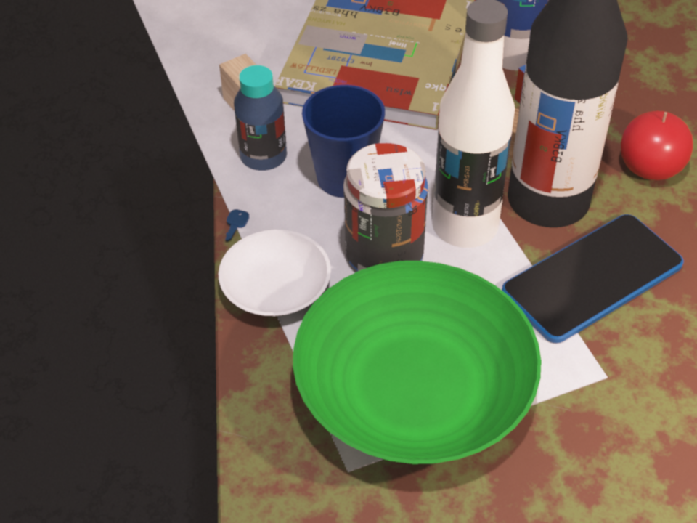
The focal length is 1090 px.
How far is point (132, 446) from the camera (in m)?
1.65
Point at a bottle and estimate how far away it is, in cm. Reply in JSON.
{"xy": [260, 120], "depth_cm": 97.8}
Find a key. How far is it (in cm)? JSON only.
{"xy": [236, 221], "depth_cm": 97.9}
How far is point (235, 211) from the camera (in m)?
0.99
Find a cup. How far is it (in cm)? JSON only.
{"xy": [340, 121], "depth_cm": 100.2}
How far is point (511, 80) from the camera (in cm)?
110.8
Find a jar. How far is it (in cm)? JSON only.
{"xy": [385, 205], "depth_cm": 86.4}
